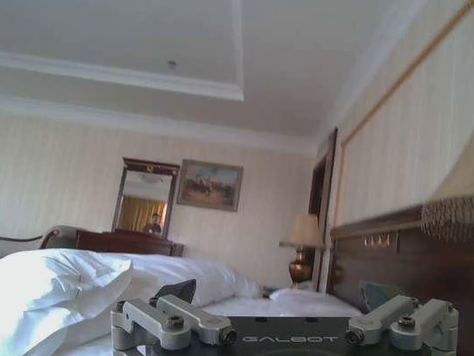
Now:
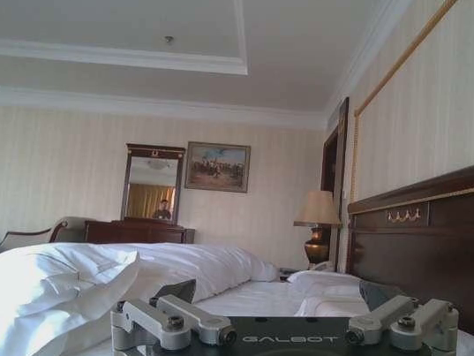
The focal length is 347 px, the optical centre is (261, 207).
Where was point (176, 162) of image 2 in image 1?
[170, 178]
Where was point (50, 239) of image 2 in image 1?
[41, 246]
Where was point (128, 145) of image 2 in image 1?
[124, 159]
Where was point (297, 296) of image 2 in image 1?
[278, 311]
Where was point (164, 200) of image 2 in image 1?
[155, 214]
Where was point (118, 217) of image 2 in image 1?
[109, 229]
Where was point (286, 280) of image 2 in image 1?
[268, 297]
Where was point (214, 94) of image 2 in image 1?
[211, 116]
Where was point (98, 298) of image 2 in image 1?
[95, 299]
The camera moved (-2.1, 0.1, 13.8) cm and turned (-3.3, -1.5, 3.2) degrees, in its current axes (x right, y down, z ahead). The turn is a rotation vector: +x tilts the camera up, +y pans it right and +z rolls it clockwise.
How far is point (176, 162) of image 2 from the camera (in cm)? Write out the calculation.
Same point in image 1: (170, 178)
Lens distortion: small
Without the rotation = (170, 178) rotated by (3.3, 1.5, -3.2) degrees = (177, 163)
Shift in x = 177 - 176 = 1 px, too small to triangulate
Estimated depth ≈ 419.2 cm
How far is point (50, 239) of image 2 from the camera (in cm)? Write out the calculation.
Same point in image 1: (41, 246)
Lens distortion: small
Without the rotation = (41, 246) rotated by (3.3, 1.5, -3.2) degrees = (57, 237)
Shift in x = 57 - 50 = 7 px, too small to triangulate
Estimated depth ≈ 343.7 cm
